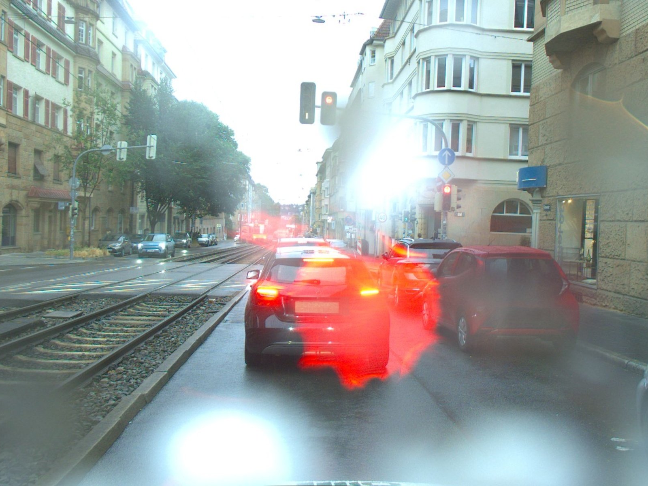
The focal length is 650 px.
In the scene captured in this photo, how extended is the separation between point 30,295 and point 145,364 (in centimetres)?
818

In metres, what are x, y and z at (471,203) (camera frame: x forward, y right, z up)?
(34.57, 7.77, 2.01)

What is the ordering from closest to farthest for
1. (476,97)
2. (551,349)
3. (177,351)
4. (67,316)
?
(177,351) < (551,349) < (67,316) < (476,97)

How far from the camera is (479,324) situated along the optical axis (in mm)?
9015

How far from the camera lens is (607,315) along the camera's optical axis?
13.0m

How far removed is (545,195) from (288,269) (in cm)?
1263

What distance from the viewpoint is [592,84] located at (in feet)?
52.5

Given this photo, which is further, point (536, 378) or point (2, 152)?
point (2, 152)

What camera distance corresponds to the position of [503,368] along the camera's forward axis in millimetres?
8372

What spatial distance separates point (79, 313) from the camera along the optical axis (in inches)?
498

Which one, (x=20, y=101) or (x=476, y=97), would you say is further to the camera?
(x=20, y=101)

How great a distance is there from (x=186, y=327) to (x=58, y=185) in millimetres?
36895

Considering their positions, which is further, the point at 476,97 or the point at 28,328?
the point at 476,97

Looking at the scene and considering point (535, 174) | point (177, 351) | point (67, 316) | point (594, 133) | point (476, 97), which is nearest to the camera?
point (177, 351)

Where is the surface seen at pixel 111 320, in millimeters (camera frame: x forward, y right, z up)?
(12493, -4073, -1410)

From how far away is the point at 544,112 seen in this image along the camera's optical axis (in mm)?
18526

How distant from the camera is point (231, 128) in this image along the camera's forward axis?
260ft

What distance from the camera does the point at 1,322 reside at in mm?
11539

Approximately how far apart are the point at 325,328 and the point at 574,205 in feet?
39.3

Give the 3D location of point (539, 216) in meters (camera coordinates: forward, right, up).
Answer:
(18.57, 6.09, 0.72)

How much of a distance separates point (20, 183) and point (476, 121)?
85.7 feet

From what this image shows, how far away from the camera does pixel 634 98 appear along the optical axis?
13.6 metres

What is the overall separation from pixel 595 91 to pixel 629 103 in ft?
10.9
